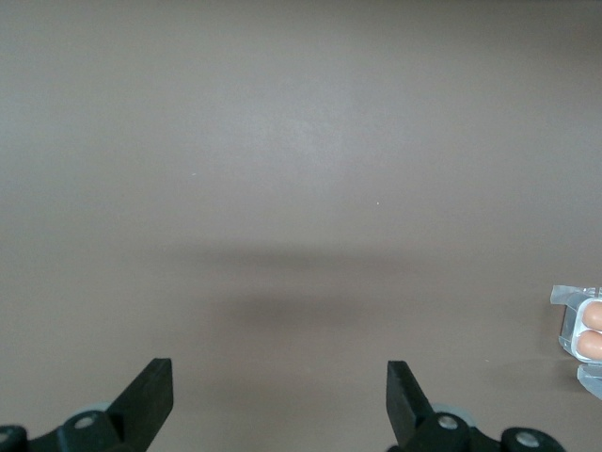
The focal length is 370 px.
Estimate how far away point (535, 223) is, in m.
0.548
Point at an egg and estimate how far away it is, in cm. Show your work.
Location: (588, 350)
Edge pixels: (589, 330), (589, 358)
Span in pixels = 358 − 330 = 28 px
True span ≈ 4.1 cm
Distance = focal length × true span ÷ span in pixels = 370 × 4.1 ÷ 28 = 54.2 cm
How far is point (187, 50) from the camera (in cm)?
51.1
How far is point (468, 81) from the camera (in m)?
0.521
